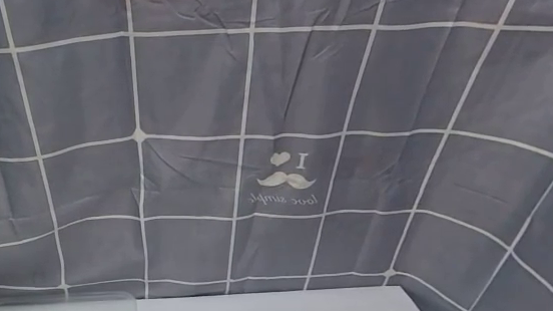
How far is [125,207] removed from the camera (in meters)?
0.752

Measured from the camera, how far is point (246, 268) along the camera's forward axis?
2.892ft

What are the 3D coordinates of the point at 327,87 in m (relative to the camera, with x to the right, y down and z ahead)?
(0.064, -0.101, 0.724)

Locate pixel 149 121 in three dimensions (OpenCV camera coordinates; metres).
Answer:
(-0.183, -0.058, 0.694)

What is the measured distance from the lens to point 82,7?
0.576m

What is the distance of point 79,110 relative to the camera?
0.641 meters

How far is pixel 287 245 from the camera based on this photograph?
87.3 cm

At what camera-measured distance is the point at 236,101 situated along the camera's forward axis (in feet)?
2.315

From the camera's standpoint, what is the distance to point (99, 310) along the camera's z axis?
0.804 m

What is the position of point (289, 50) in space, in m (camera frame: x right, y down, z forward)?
(0.011, -0.149, 0.679)

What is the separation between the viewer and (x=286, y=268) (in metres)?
0.903

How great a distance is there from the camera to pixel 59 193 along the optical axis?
0.688 metres
